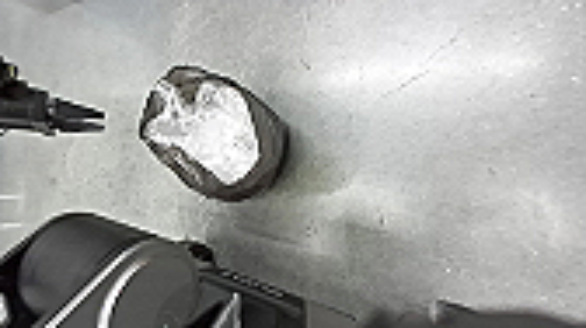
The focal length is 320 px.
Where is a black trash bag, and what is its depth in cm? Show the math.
Location: (214, 134)
Edges: (184, 178), (242, 91)
Apparent size = √((242 − 184)² + (178 − 91)²) = 105 px
Actual size ≈ 20.9 cm
Depth = focal length × actual size / apparent size = 320 × 20.9 / 105 = 63.7 cm
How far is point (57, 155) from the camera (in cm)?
141.6
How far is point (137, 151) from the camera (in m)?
1.110
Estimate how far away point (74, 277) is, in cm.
31.1
